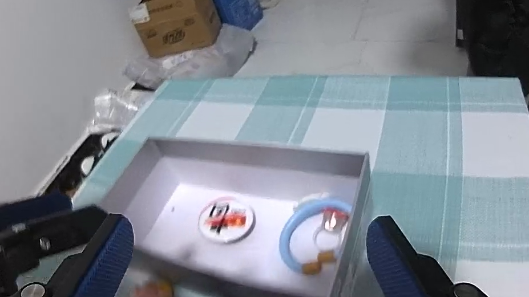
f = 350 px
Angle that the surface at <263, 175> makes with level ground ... 86°
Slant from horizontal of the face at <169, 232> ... 1°
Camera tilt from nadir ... 48°
